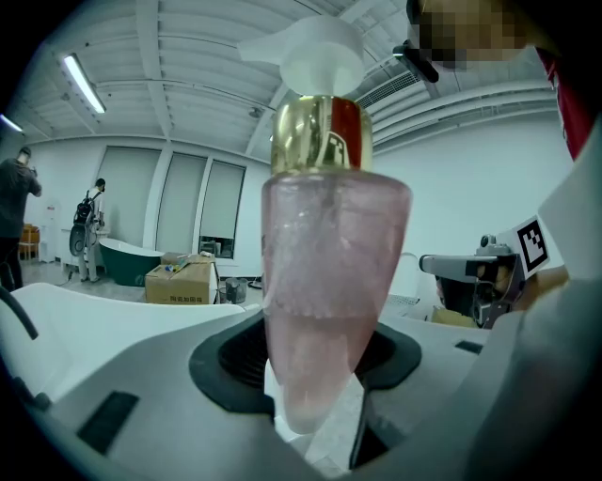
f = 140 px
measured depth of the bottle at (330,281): 6.7 centimeters.
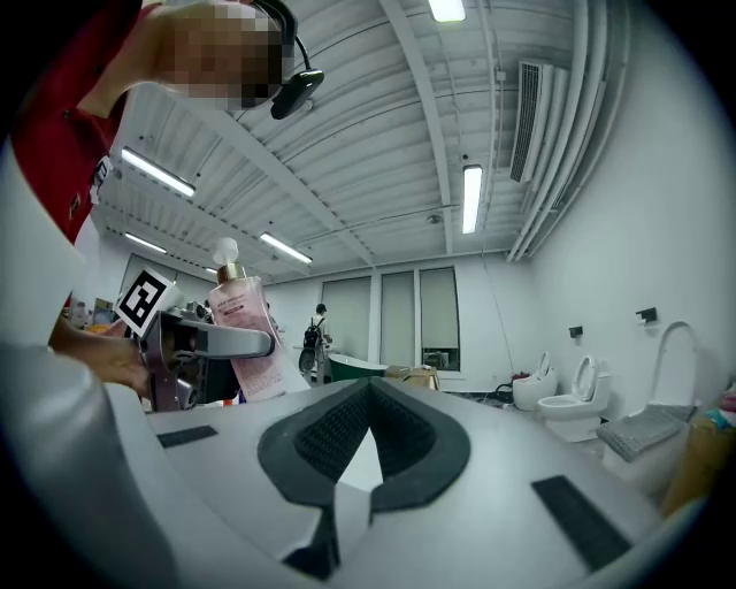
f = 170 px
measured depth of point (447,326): 355.2 centimeters.
